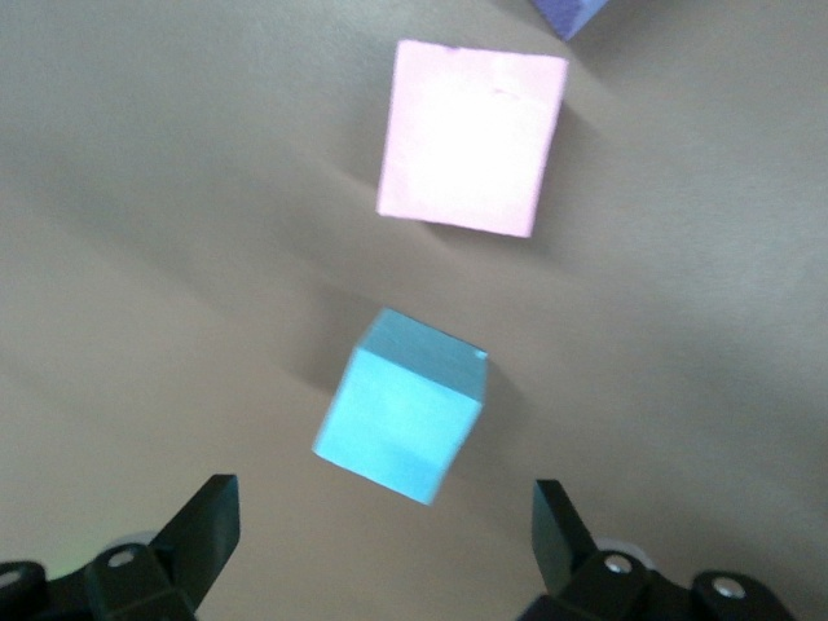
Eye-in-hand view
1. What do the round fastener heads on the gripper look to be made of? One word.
Metal
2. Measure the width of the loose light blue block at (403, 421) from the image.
2.4 inches
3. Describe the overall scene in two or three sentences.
A few colored blocks sit on a plain grayish-beige surface: a pink one, a light blue one, and a bluish-purple one cut off at the top edge. Two black gripper fingers reach in from the bottom corners. The light is uneven, with a bright glare on the pink block and soft shadows around the blocks.
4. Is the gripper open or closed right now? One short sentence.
The gripper is open, with a wide gap between its fingers.
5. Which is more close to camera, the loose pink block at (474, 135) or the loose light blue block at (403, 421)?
the loose pink block
